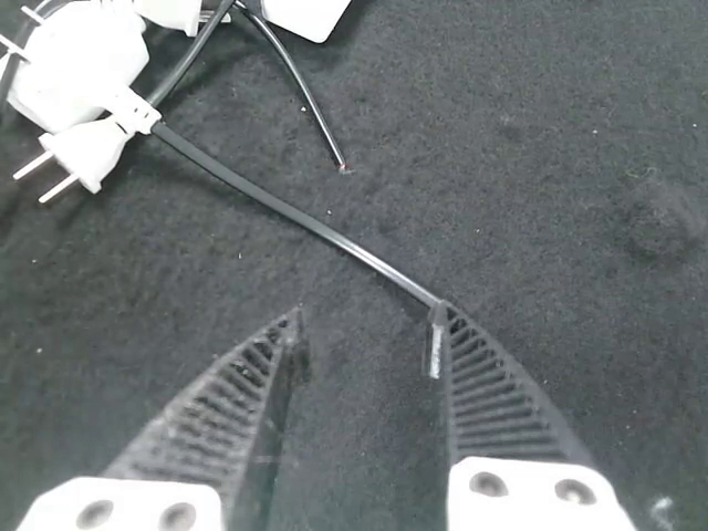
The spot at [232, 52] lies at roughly 20.4 cm from the camera.
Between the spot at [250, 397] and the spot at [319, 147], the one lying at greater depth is the spot at [319, 147].
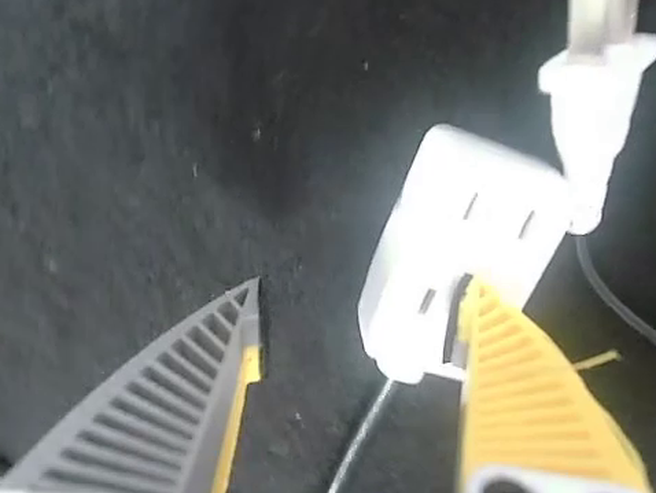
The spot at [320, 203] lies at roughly 13.6 cm from the camera.
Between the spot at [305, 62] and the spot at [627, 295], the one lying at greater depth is the spot at [627, 295].
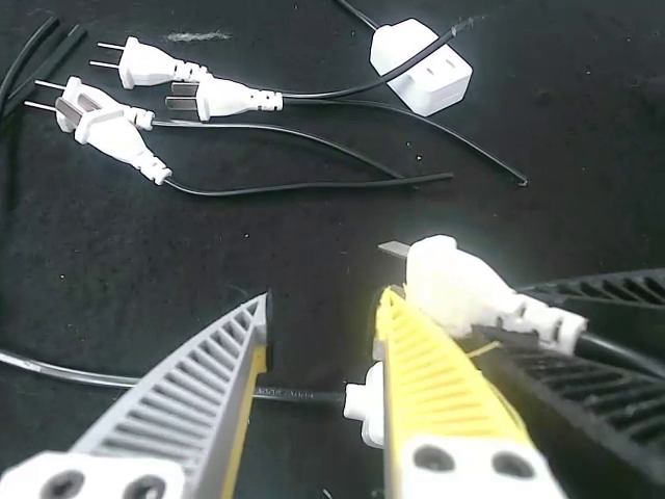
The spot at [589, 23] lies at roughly 28.8 cm from the camera.
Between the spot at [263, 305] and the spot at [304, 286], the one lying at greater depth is the spot at [304, 286].
